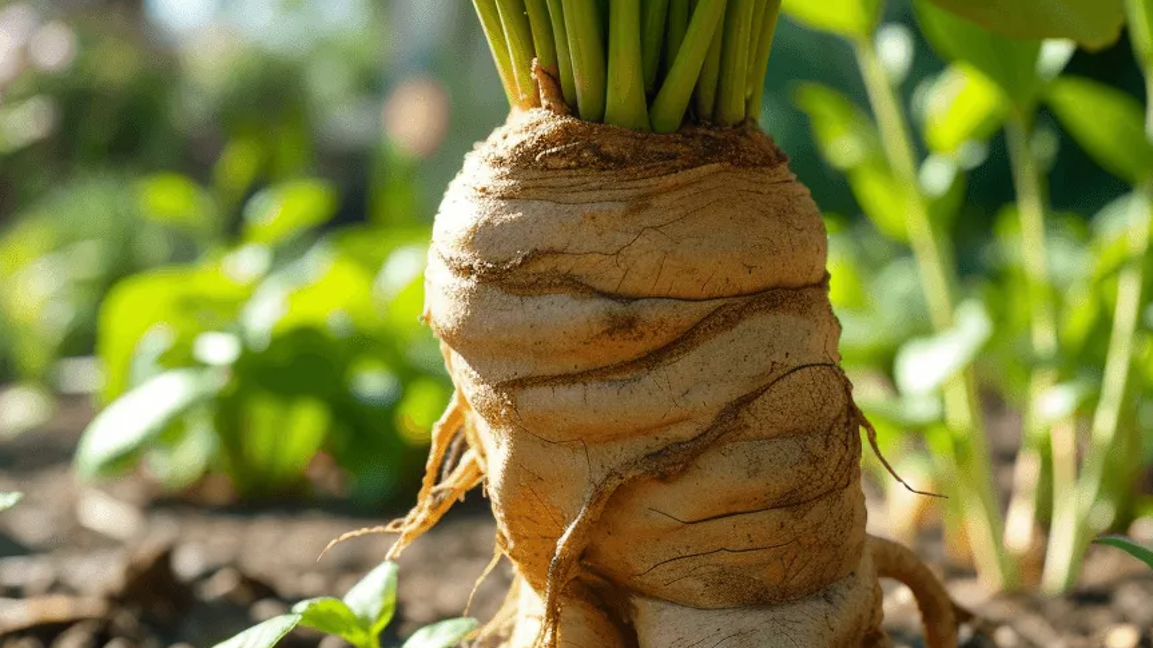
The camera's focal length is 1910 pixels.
Question: From the camera's point of view, is the tall green stem located at (942,317) or the ginseng root farther away?
Answer: the tall green stem

Question: From the ginseng root located at (660,492), how far is the tall green stem located at (942,317), in metres?
Answer: 0.295 meters

Question: Find the distance between the spot at (706,595) and the spot at (193,617). Measure in metres.
Answer: 0.248 meters

Question: How far does the camera sit from the spot at (547,237), in metres?
Answer: 0.396 meters

Question: I want to know how far the spot at (842,480) is from the camera. Measure in metres.
Answer: 0.412 meters

Question: Tell me how far into the scene the spot at (706,595) sits, measured from the camera. Measure in metres.
Answer: 0.407 meters

Question: Tell me the distance between the camera and the spot at (193,617). Measure in metres.
Answer: 0.601 meters

Question: How far is the spot at (547,237) from the spot at (842,480), in metres?
Answer: 0.083 meters

